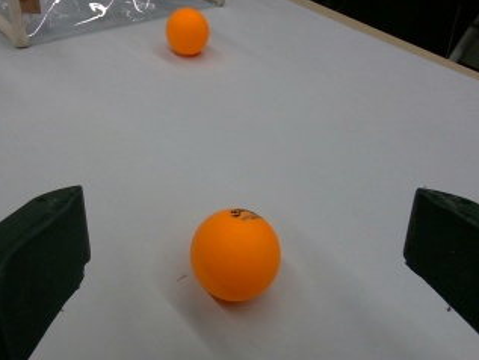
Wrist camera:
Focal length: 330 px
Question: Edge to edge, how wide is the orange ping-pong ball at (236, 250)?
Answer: 1.5 in

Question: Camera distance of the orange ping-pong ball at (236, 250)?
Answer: 5.0 in

